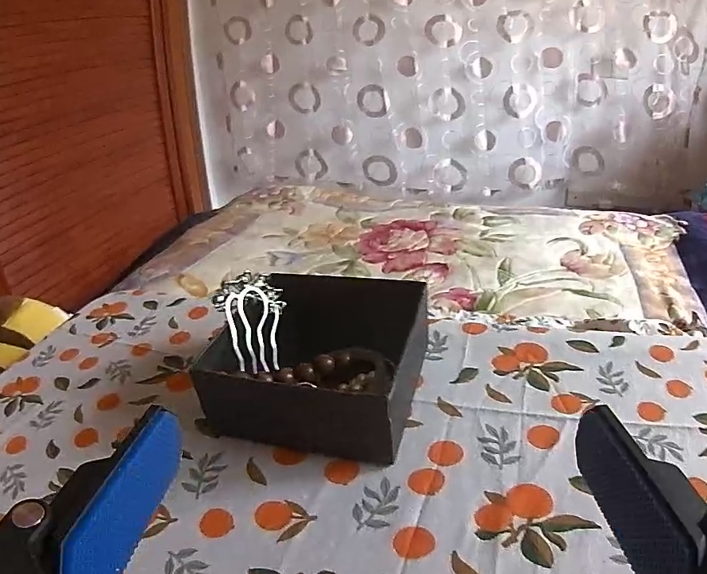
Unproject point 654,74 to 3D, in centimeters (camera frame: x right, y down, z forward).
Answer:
(125.6, -89.3, 162.7)

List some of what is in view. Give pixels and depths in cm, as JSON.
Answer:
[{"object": "tablecloth", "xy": [459, 534], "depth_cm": 22.9}]

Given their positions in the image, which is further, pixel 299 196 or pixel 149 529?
pixel 299 196

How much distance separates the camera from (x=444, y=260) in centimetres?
113.4

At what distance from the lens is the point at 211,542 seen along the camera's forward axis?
23.6 cm

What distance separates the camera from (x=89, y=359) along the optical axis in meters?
0.403

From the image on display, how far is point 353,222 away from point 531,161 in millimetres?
1060

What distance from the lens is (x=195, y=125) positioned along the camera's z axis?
7.521 ft

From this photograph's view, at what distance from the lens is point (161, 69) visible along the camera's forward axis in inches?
48.76

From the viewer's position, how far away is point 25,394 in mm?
357

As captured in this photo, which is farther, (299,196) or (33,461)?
(299,196)

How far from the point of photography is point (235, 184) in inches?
95.68

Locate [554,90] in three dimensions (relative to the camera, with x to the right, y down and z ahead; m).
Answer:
(0.846, -0.831, 1.830)

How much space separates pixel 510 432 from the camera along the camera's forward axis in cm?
28.9

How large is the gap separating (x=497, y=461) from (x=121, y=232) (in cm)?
117.6

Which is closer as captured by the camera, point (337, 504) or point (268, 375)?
point (337, 504)

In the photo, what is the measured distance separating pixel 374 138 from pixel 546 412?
2000 millimetres

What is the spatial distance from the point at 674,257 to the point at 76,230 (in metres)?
1.472
